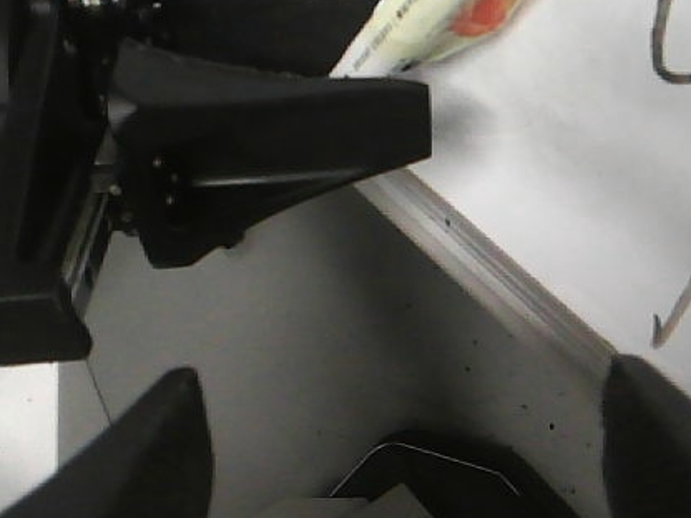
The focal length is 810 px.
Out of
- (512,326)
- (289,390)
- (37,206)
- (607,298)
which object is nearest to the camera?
(37,206)

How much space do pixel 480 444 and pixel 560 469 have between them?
10.2 cm

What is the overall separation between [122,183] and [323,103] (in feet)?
0.158

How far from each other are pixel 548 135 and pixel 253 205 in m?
0.078

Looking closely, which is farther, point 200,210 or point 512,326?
point 512,326

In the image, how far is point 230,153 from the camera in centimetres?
18.7

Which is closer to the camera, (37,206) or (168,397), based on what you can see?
(168,397)

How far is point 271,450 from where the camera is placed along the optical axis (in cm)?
96.7

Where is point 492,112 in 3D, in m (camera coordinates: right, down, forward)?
(0.040, -0.040, 0.219)

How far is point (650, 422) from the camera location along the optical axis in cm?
9.1

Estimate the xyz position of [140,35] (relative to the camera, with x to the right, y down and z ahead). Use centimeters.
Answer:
(-5.4, -5.9, 21.6)

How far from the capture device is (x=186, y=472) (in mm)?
104

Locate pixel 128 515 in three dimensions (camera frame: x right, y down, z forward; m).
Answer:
(-0.022, 0.026, 0.088)

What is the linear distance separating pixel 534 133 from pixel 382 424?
79.0cm

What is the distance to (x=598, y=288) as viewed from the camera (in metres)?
0.214

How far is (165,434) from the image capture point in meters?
0.097

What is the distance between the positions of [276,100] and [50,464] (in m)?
0.308

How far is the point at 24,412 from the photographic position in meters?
0.436

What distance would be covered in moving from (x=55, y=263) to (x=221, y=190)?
4.4cm

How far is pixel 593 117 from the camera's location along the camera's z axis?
19.4cm

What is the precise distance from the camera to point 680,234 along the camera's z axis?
189 millimetres

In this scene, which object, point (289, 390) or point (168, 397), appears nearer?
point (168, 397)

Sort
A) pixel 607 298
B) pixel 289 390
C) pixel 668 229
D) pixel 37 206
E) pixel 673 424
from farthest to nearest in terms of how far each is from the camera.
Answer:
pixel 289 390, pixel 607 298, pixel 668 229, pixel 37 206, pixel 673 424
